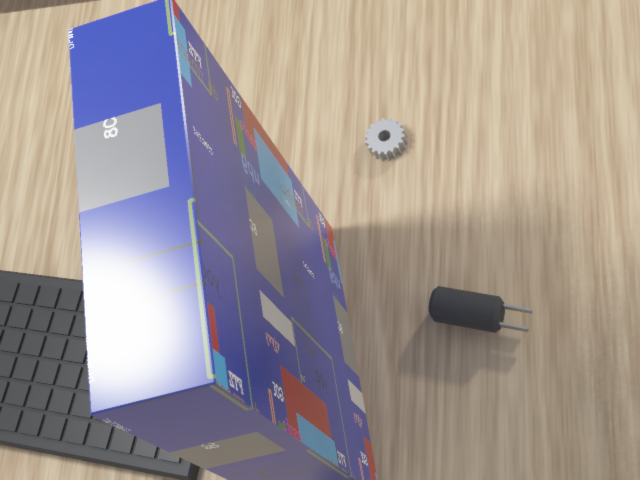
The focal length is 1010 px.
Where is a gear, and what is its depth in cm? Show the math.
Position in the image: (389, 145)
Edges: (376, 120), (395, 158)
Span in the image = sqrt((395 - 376)**2 + (158 - 120)**2) = 42 px
Real span ~ 3.3 cm
Depth = focal length * real span / span in the image = 1010 * 3.3 / 42 = 79.4 cm
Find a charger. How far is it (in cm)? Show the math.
Position in the image: (471, 310)
Edges: (476, 329), (483, 294)
Span in the image = sqrt((483 - 476)**2 + (329 - 294)**2) = 36 px
Real span ~ 2.4 cm
Depth = focal length * real span / span in the image = 1010 * 2.4 / 36 = 67.3 cm
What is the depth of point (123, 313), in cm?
42.4
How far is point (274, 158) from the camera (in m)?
0.611
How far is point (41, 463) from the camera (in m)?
0.732
